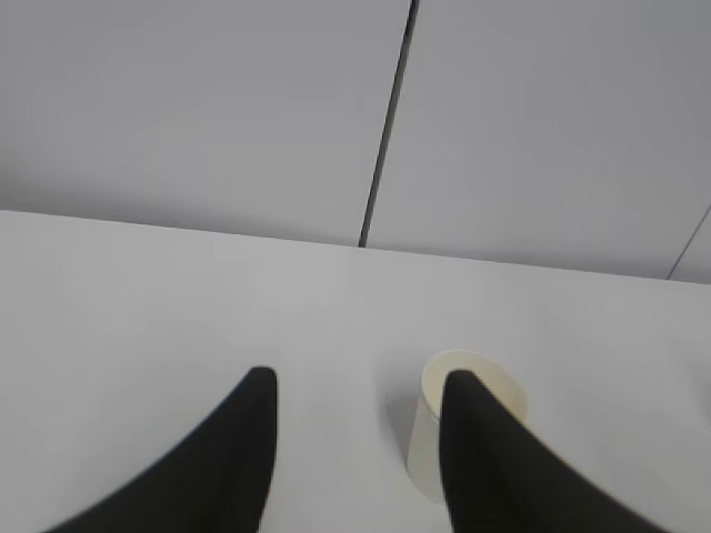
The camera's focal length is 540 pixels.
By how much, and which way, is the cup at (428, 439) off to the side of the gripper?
Right: 4.2 cm.
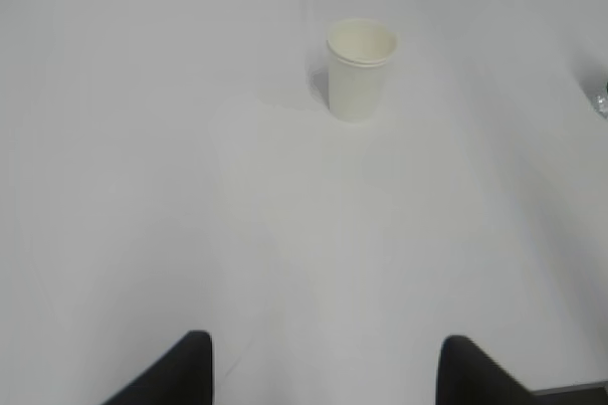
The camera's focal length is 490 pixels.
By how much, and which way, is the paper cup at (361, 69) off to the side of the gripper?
Right: 3.3 cm.
